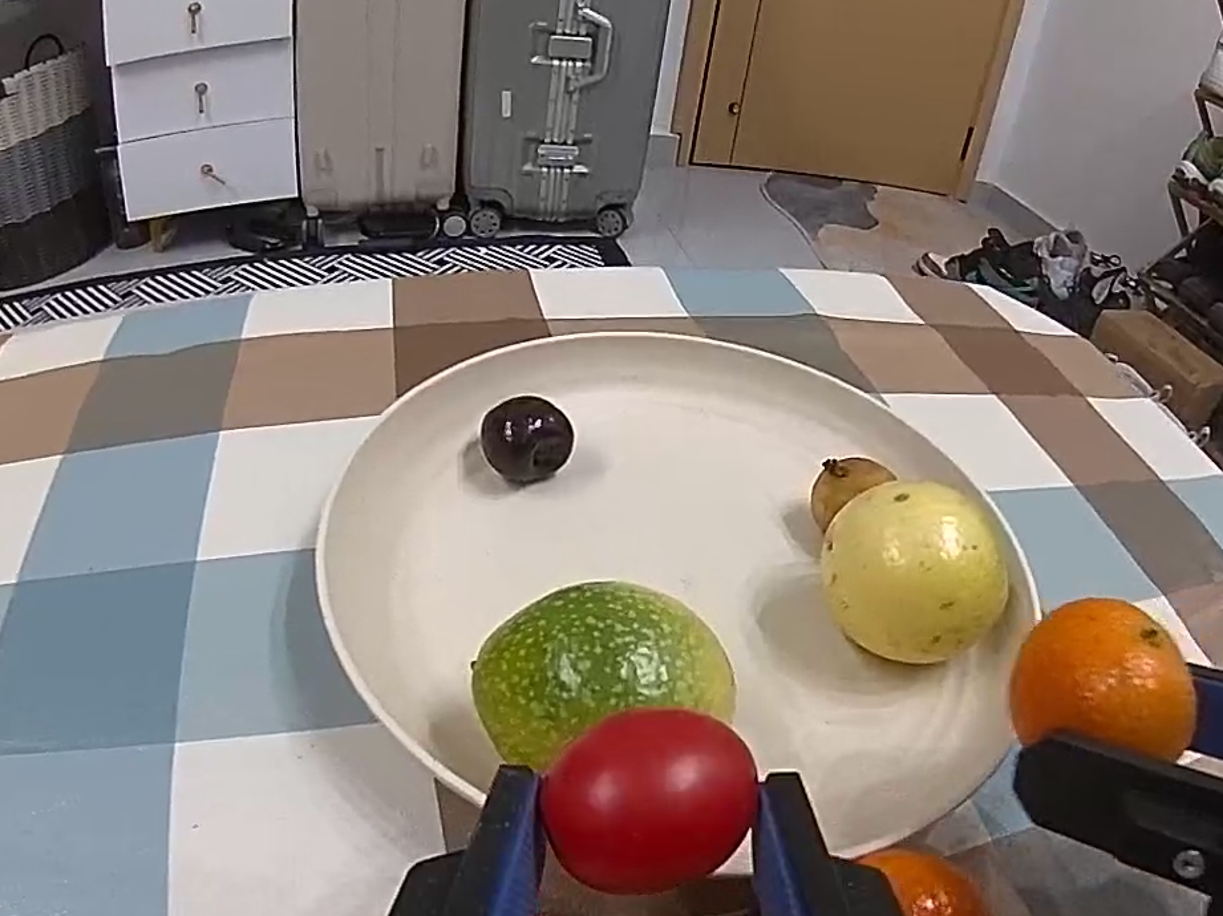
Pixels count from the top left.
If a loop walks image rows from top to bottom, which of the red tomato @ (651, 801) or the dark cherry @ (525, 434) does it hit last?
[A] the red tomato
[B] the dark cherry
[A]
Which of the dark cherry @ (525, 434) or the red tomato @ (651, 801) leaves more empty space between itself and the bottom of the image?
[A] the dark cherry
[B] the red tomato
[A]
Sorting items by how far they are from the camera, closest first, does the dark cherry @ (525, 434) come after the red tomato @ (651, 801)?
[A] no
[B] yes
[B]
